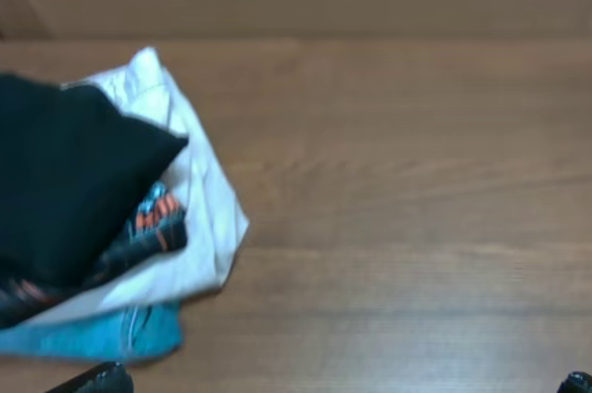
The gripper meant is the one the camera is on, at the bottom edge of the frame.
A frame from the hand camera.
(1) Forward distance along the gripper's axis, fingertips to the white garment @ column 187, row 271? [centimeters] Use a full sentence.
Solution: Moving straight along its axis, the tool tip reaches the level of the white garment @ column 187, row 271 after 28.4 centimeters.
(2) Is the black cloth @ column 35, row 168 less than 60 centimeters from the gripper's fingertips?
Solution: Yep
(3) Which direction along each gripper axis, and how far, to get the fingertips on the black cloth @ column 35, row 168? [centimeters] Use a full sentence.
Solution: In the end effector's own frame, reaching the black cloth @ column 35, row 168 takes a move of 25.3 centimeters left, 4.1 centimeters down and 27.4 centimeters forward.
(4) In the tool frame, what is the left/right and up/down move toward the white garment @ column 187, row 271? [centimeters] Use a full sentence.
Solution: In the gripper frame, pointing the fingers straight at the white garment @ column 187, row 271 calls for a shift of 14.7 centimeters left and 14.4 centimeters down.
